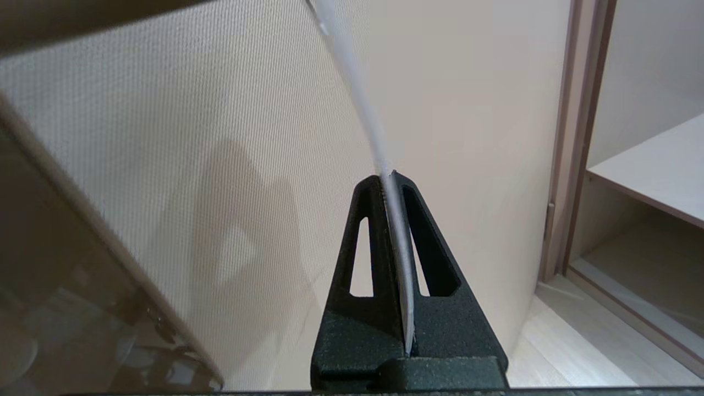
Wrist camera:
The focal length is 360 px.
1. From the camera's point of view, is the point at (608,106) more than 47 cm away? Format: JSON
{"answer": true}
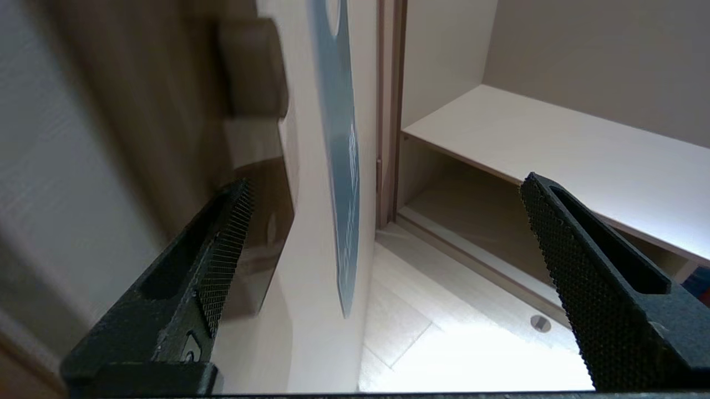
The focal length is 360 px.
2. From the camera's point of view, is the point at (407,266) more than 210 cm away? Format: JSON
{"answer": false}
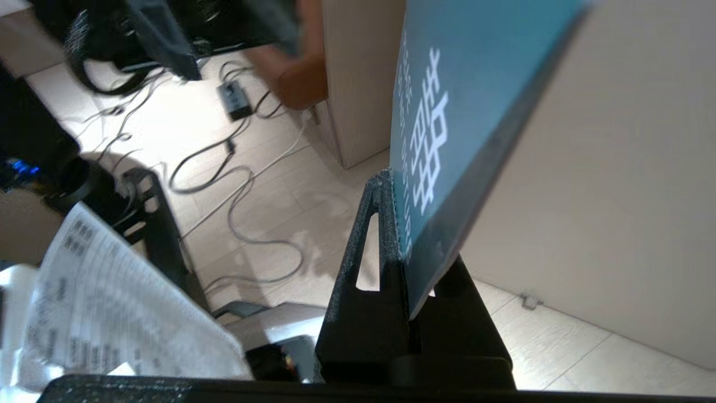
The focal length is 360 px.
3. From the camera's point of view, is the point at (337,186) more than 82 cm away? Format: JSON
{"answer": true}
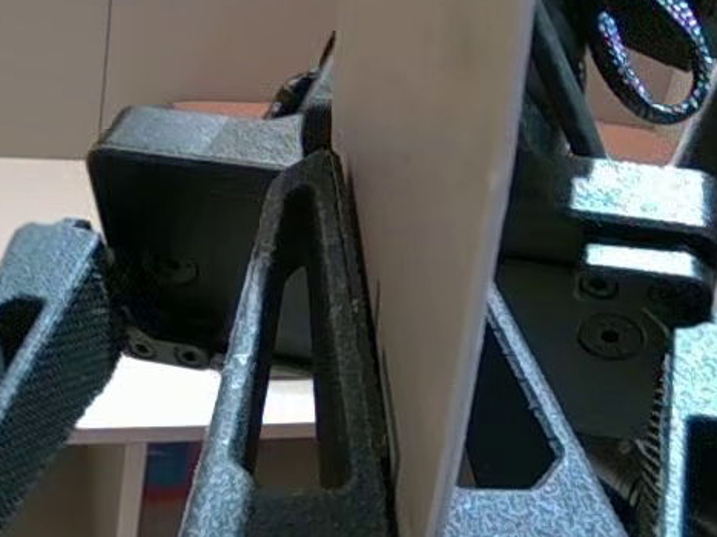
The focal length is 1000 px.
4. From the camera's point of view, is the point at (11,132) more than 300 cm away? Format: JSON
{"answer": false}
